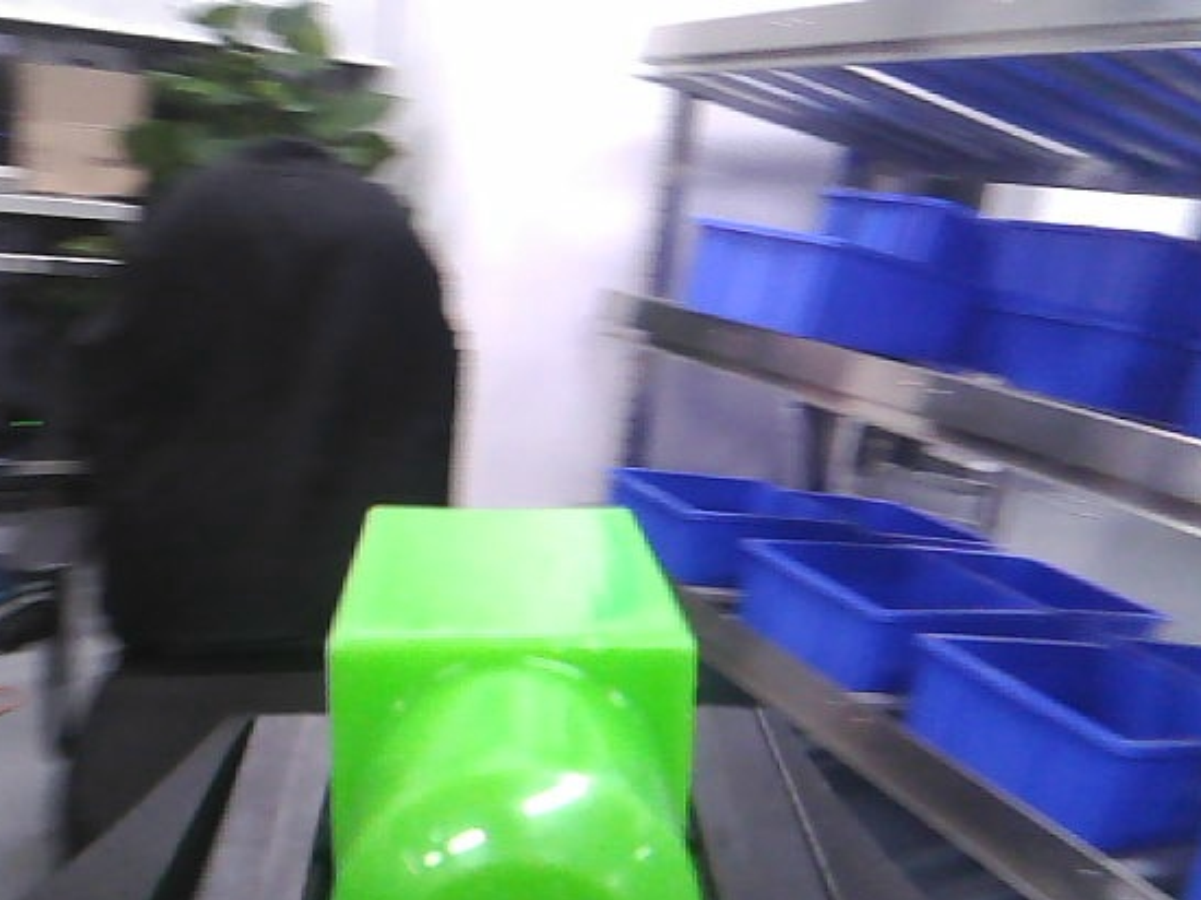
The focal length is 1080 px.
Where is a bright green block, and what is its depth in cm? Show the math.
Location: (516, 656)
Edges: (330, 777), (691, 777)
Span in the image = 691 − 330 = 361 px
Actual span ≈ 2.9 cm
Distance = focal length × actual span ÷ span in the image = 1080 × 2.9 ÷ 361 = 8.7 cm
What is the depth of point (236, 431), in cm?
133.6
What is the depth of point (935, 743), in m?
1.33
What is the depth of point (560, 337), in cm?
274.0
